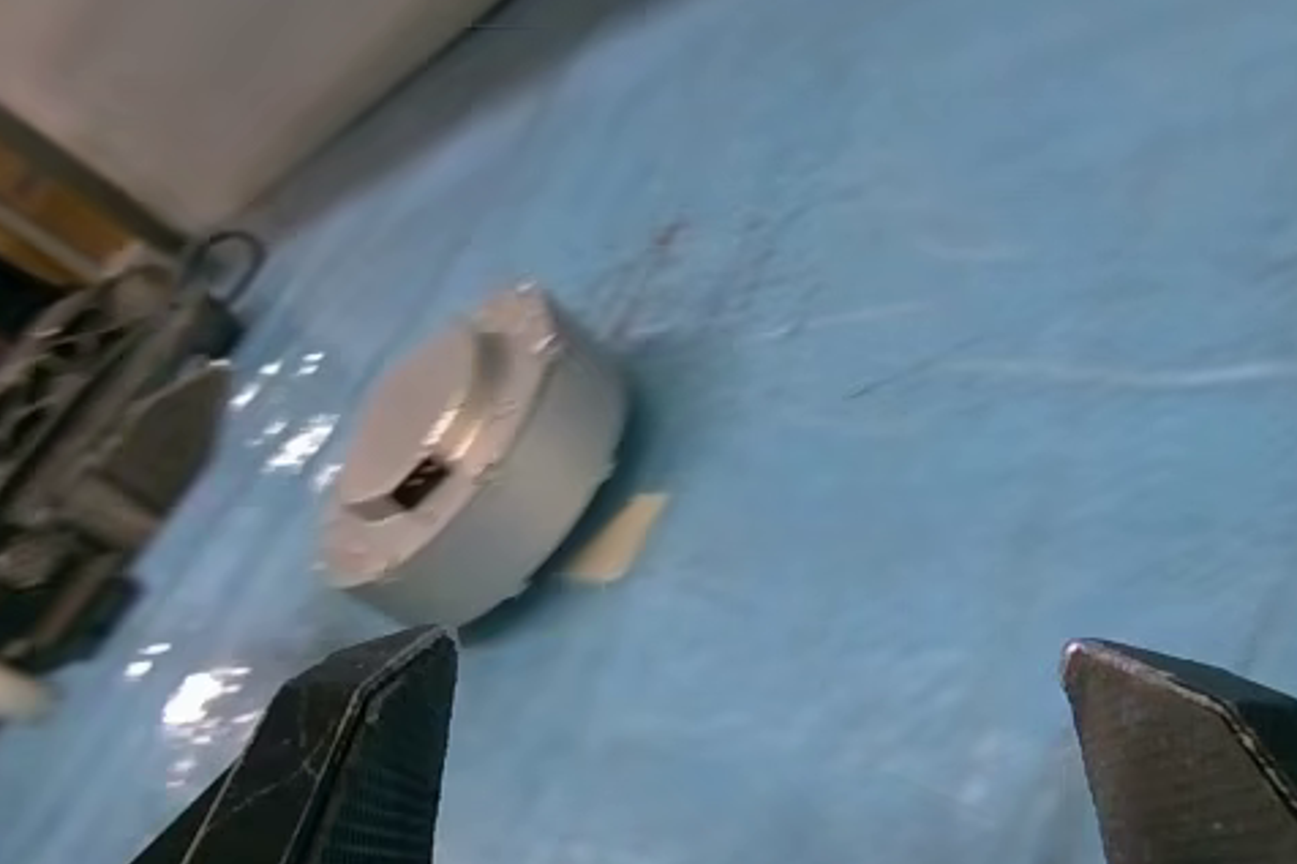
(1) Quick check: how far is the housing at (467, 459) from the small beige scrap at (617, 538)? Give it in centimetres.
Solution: Roughly 4.1 cm in a straight line.
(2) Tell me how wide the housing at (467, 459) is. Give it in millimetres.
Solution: 89 mm
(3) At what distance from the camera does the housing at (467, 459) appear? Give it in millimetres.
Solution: Its depth is about 260 mm.
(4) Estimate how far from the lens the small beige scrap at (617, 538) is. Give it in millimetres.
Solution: The small beige scrap at (617, 538) sits about 260 mm away.
